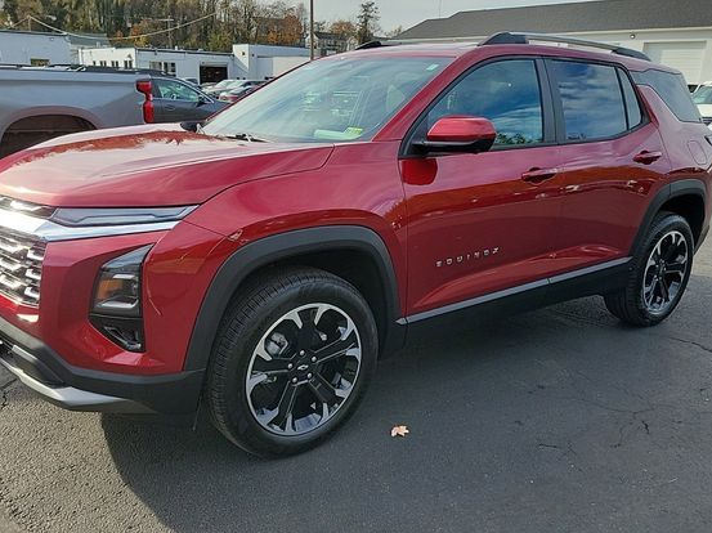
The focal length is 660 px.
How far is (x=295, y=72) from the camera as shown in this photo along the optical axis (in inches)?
164

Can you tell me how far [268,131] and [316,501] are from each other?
1824 millimetres

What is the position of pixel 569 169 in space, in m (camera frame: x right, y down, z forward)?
(1.20, -0.54, 3.70)

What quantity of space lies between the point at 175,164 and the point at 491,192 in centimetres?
157

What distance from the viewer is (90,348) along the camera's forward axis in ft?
7.57

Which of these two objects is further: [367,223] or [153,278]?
[367,223]

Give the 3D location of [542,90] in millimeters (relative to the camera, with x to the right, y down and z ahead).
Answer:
(1049, -989, 3713)

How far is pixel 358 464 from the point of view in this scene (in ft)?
9.52

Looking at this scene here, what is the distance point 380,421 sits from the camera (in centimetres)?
327

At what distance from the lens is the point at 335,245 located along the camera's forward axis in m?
2.73

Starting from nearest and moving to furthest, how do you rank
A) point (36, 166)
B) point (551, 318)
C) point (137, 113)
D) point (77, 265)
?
point (77, 265) → point (36, 166) → point (551, 318) → point (137, 113)

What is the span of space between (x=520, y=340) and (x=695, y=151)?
6.15 feet

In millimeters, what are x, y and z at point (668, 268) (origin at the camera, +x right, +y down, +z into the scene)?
(2237, 14, 4744)

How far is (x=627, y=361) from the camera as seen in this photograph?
4.14m

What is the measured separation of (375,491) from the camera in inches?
107

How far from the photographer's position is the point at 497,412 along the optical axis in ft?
11.2

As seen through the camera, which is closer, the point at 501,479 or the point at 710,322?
the point at 501,479

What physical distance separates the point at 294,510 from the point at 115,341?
961mm

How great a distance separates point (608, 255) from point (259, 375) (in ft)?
8.32

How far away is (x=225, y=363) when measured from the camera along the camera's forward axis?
8.30ft

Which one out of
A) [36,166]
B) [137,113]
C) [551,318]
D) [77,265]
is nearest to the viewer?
[77,265]

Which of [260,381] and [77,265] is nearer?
[77,265]

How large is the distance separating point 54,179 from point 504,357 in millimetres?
2800
